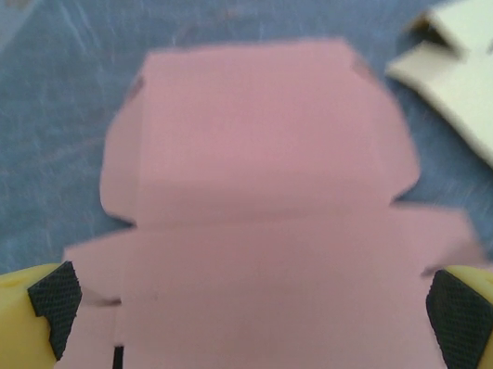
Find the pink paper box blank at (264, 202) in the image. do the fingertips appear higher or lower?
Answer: lower
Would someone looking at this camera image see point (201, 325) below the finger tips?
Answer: yes
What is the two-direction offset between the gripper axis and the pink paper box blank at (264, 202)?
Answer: right by 0.5 centimeters; down by 5.0 centimeters
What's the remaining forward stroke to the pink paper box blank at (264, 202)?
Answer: about 10.9 centimeters
